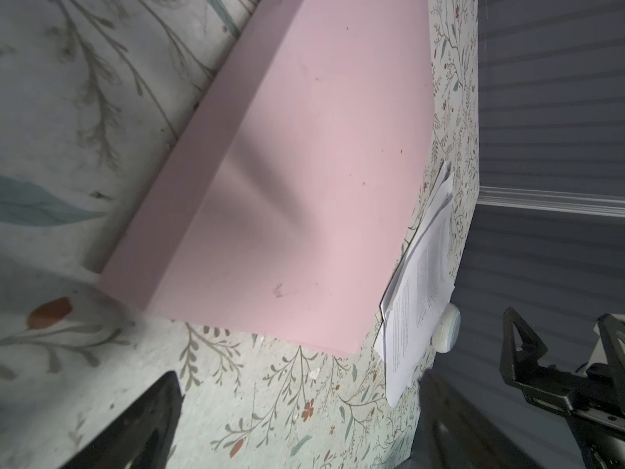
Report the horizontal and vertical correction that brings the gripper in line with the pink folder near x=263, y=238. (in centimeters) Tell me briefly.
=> Correction is 1.4cm to the left and 3.3cm up.
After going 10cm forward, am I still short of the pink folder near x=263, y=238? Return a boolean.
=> False
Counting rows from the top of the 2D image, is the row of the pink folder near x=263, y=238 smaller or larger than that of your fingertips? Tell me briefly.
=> The row number is smaller for the pink folder near x=263, y=238.
